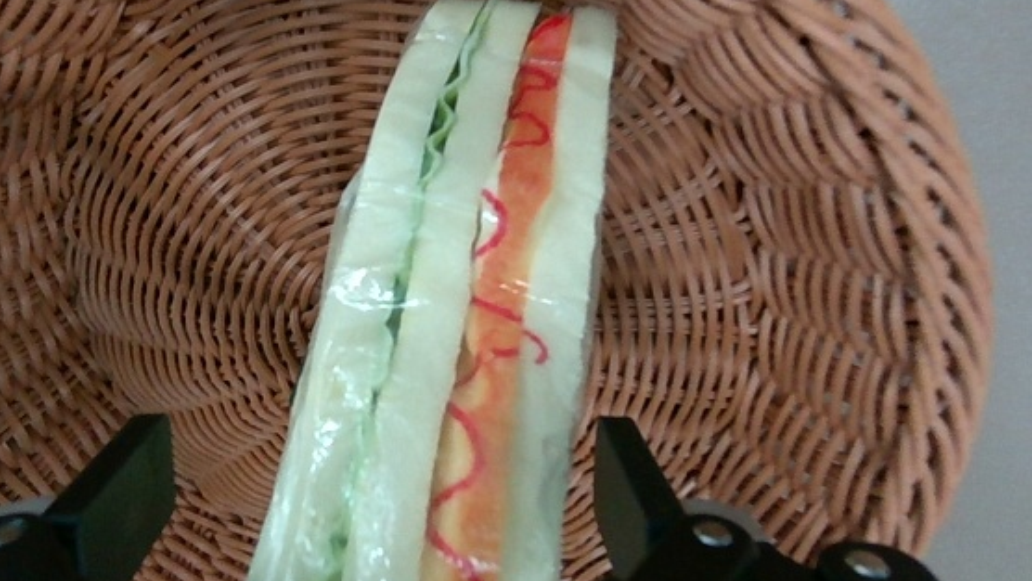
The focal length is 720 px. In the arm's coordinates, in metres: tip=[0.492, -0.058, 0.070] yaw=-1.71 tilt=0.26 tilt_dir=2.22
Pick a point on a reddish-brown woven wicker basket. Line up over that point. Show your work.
Reddish-brown woven wicker basket: pixel (123, 169)
Spot straight below the gripper: (436, 307)
Gap right in the image ≈ -0.096 m
Gap up in the image ≈ 0.038 m
Image right, in the arm's axes = (cos(yaw), sin(yaw)) = (cos(-1.71), sin(-1.71)) = (-0.139, -0.990)
Image up, in the arm's axes = (-sin(yaw), cos(yaw)) = (0.990, -0.139)
Move = gap right * image right + gap up * image up = -0.096 * (-0.139, -0.990) + 0.038 * (0.990, -0.139) = (0.051, 0.090) m
New position = tip + move = (0.492, -0.058) + (0.051, 0.090) = (0.543, 0.032) m
Length of the move = sqrt(0.051^2 + 0.090^2) = 0.103 m
Lined up before the move (within 0.02 m)? 0.103 >= 0.02, so no
